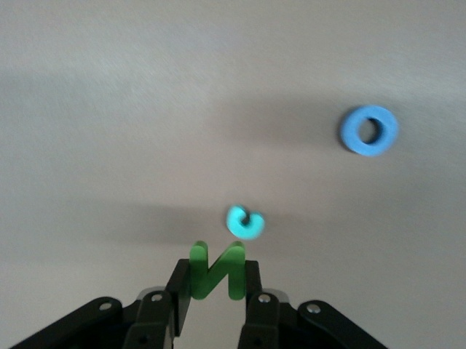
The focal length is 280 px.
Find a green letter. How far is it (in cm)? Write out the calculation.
Position in the image: (230, 263)
Edges: (191, 270), (244, 270)
Apparent size = 244 - 191 = 53 px
True size ≈ 2.8 cm
Depth = focal length · true size / apparent size = 280 · 2.8 / 53 = 14.8 cm
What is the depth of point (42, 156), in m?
0.206
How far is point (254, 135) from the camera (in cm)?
19.5
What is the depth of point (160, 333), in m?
0.088
